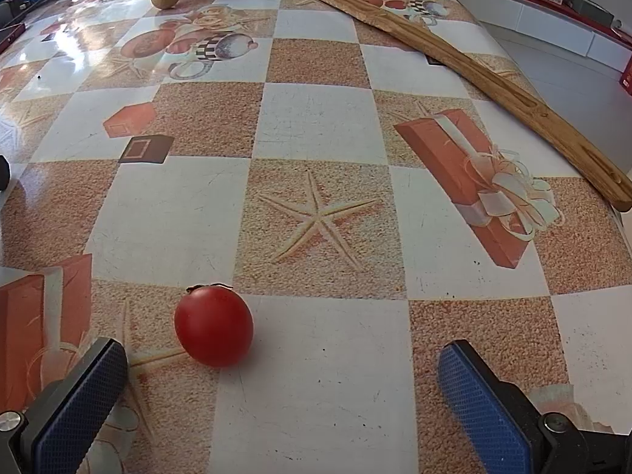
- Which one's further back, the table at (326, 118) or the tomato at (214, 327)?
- the table
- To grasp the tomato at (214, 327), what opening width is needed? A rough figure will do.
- approximately 23 mm
